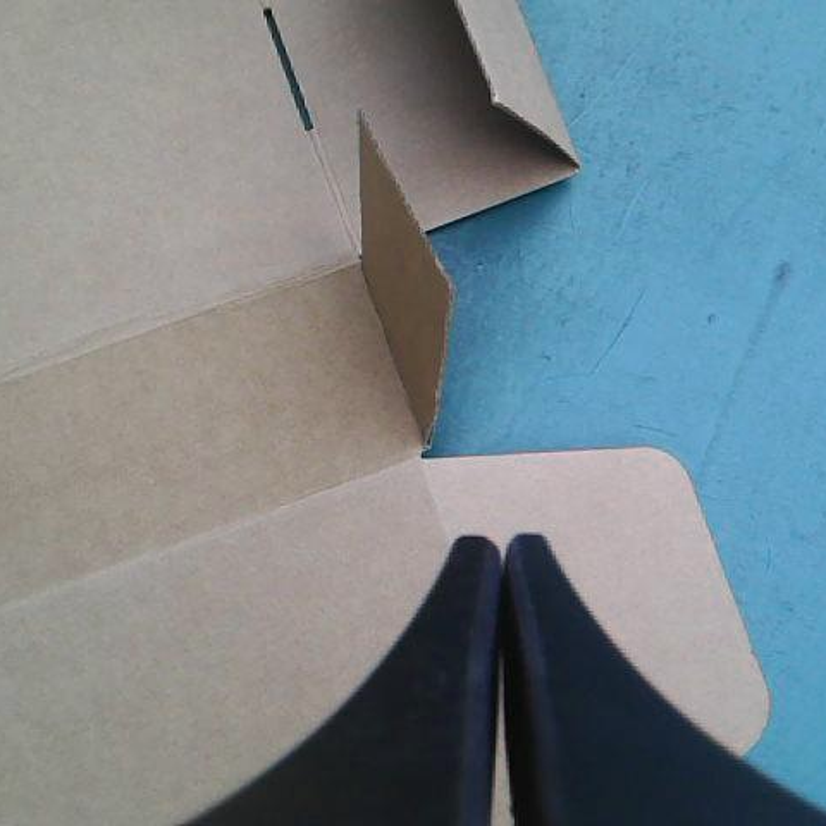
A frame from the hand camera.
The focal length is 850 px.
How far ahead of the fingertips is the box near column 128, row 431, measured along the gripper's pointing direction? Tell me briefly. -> 219 millimeters forward.
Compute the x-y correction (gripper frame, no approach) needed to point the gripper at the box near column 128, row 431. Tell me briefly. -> You'd move 150 millimeters left and 75 millimeters down.
